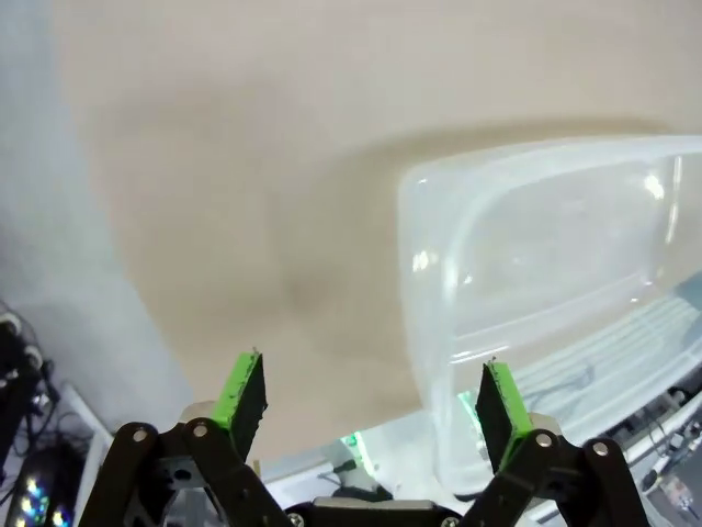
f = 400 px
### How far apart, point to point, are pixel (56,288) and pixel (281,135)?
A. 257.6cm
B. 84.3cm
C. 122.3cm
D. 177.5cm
C.

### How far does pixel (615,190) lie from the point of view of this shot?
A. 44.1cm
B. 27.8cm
B.

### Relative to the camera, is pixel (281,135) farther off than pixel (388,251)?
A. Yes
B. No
B.

